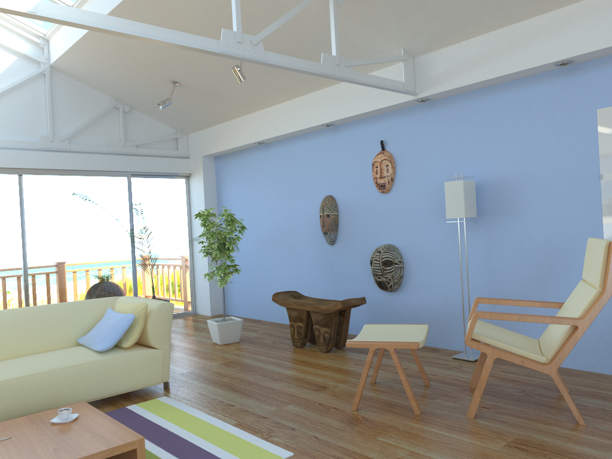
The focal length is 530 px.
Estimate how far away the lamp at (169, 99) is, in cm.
602.5
